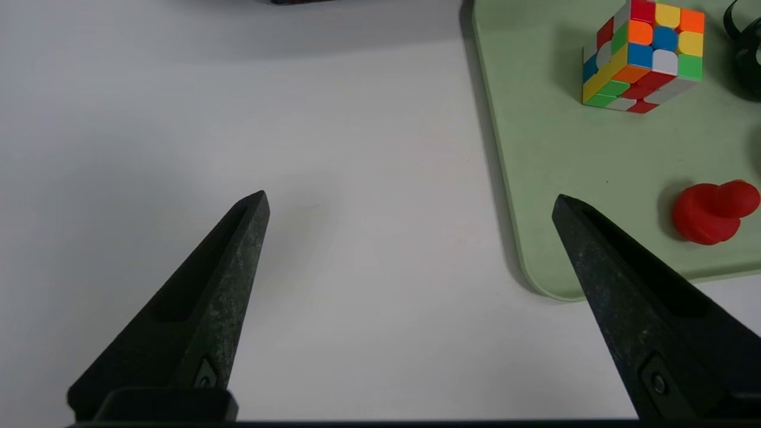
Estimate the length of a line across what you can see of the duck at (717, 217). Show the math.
Actual size ≈ 4.2 cm
Endpoints: (714, 184), (720, 242)
Size in pixels = √((720 − 714)² + (242 − 184)²) = 58 px
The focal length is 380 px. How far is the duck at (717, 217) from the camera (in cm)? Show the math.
Distance from the camera = focal length × actual size / size in pixels = 380 × 4.2 / 58 = 27.5 cm
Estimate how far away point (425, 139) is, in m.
0.299
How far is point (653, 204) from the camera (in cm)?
30.1
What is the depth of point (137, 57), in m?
0.297
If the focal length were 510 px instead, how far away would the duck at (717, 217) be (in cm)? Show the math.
Distance from the camera = focal length × actual size / size in pixels = 510 × 4.2 / 58 = 36.9 cm
